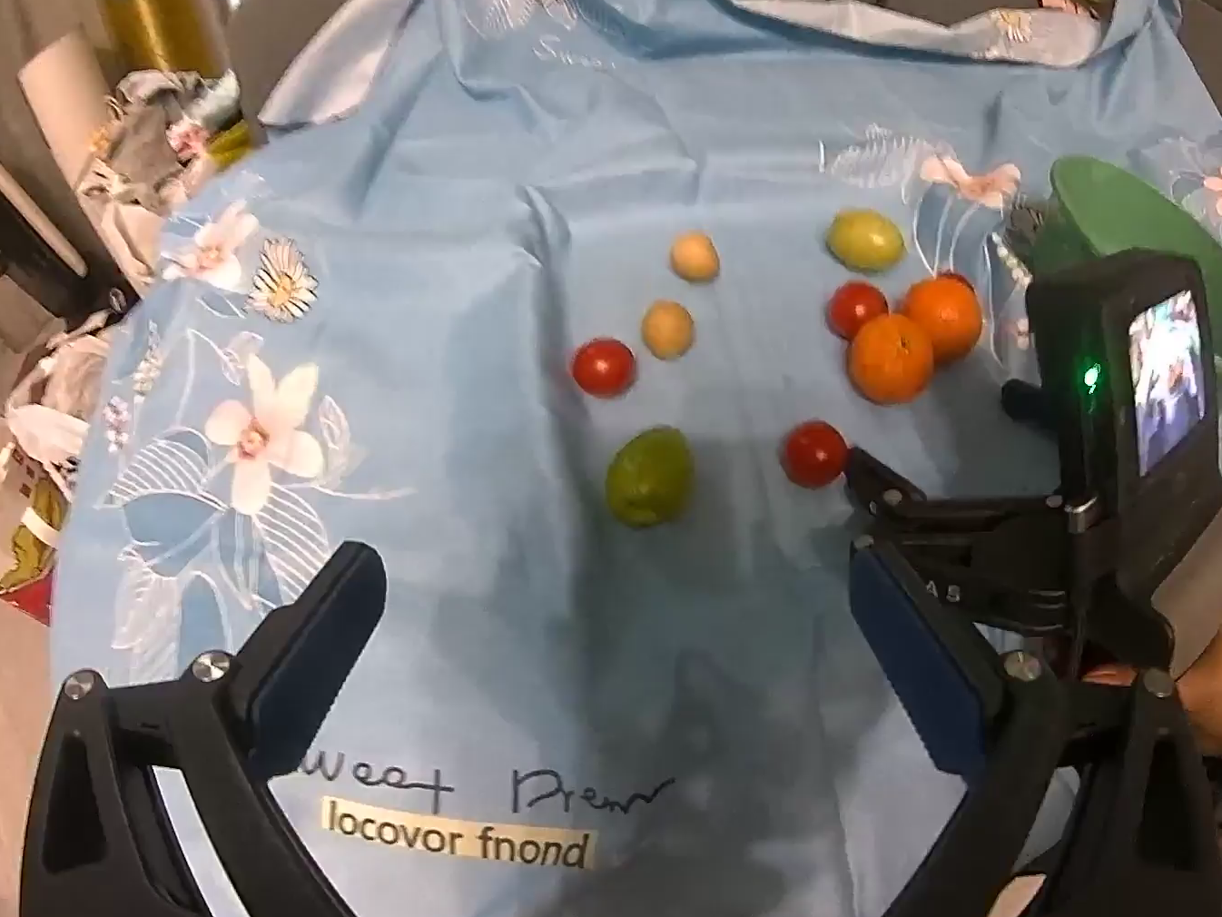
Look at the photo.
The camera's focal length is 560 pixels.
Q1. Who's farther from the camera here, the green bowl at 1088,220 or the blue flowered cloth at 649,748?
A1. green bowl

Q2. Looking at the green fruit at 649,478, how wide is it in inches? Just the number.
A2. 1.4

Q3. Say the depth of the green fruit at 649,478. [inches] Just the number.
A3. 8.1

